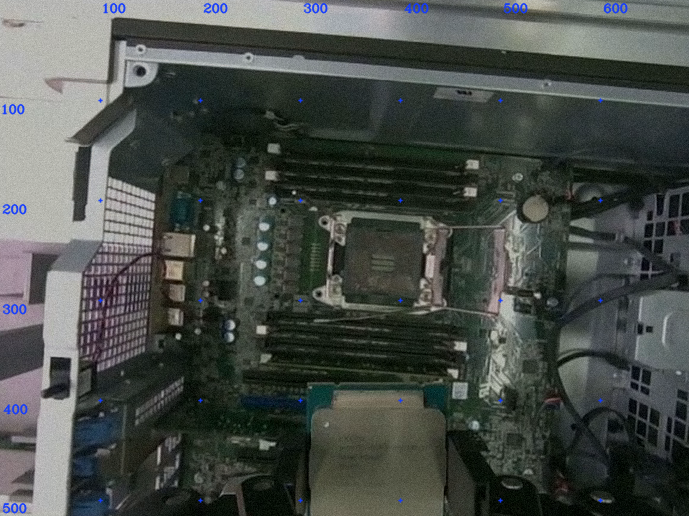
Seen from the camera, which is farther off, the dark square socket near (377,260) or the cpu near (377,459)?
The more distant is the dark square socket.
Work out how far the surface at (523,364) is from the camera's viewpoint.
The camera is 0.366 meters from the surface at (523,364).
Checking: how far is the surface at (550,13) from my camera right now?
Its depth is about 0.389 meters.
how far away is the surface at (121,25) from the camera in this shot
Somewhere near 0.218 meters.
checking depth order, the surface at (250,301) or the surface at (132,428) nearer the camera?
The surface at (132,428), by the look of it.
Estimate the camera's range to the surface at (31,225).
The surface at (31,225) sits about 0.388 meters away.
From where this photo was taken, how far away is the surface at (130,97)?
It's about 0.229 meters away.
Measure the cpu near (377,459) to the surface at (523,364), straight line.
The distance is about 0.259 meters.
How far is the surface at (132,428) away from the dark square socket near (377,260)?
~0.200 meters
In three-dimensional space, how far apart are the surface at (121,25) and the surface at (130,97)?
I get 0.031 meters.
